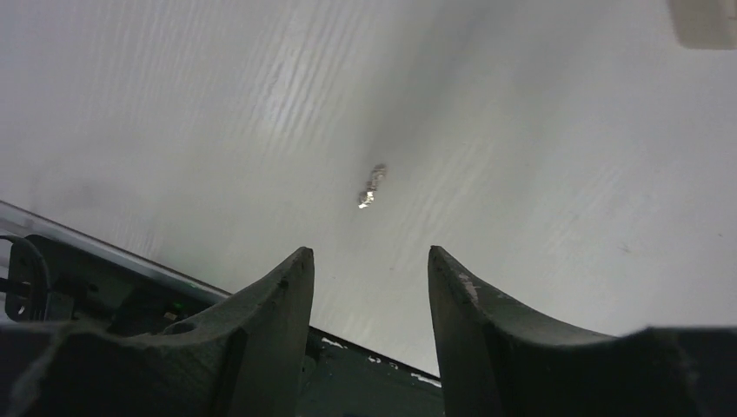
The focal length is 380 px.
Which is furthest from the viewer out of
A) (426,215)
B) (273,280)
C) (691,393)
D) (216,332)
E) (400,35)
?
(426,215)

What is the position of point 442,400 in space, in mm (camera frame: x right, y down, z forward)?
(50, 141, 275)

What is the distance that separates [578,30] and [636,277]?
0.495 ft

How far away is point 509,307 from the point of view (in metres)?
0.087

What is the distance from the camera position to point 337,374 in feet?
0.873

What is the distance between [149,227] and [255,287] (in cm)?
15.9

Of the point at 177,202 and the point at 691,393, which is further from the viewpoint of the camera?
the point at 177,202

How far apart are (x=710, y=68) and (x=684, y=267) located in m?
0.115

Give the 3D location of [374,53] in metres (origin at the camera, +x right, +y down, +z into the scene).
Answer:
(0.000, -0.074, 0.178)

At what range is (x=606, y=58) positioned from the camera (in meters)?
0.176

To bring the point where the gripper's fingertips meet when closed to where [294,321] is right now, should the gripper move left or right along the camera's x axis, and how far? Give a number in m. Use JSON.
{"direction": "left", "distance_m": 0.021}

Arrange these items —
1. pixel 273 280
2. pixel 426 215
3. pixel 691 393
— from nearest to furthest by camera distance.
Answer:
pixel 691 393 → pixel 273 280 → pixel 426 215

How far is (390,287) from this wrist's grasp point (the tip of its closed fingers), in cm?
9.3

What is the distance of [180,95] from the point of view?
0.190 m

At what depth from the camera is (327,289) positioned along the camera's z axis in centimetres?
23.8

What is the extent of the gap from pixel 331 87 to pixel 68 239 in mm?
191

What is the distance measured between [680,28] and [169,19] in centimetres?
23.4

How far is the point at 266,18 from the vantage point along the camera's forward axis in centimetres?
17.3

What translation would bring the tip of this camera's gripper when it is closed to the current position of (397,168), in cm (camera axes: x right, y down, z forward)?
(1.4, -4.1, 5.3)

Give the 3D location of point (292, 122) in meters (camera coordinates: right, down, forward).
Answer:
(-0.042, -0.045, 0.194)

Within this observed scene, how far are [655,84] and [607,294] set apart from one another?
0.125 metres

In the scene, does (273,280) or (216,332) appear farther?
(273,280)

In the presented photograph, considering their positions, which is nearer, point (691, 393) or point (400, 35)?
point (691, 393)

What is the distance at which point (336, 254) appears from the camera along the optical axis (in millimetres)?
227

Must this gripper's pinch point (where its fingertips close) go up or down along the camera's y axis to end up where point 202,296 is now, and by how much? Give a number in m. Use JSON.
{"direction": "down", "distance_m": 0.038}

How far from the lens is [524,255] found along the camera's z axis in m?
0.223

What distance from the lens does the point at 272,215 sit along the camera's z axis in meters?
0.217
